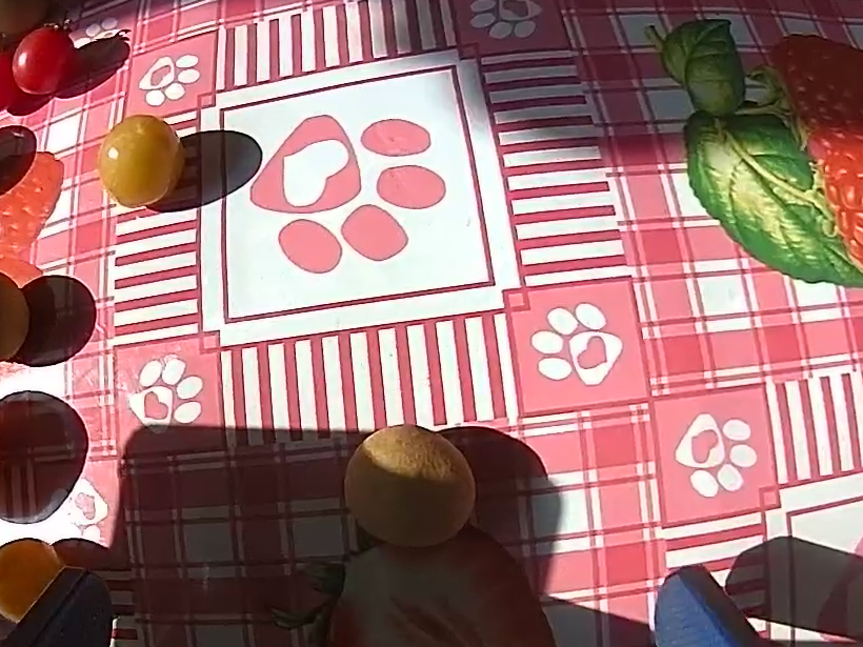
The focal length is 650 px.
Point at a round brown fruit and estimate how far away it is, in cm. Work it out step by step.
Location: (405, 480)
Edges: (347, 466), (472, 507)
Apparent size = √((472 - 347)² + (507 - 466)²) = 132 px
Real size ≈ 2.6 cm
Depth = focal length · real size / apparent size = 650 · 2.6 / 132 = 12.8 cm
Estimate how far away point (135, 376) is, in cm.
15.6
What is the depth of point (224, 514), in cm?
14.8
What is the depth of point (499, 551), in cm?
13.7
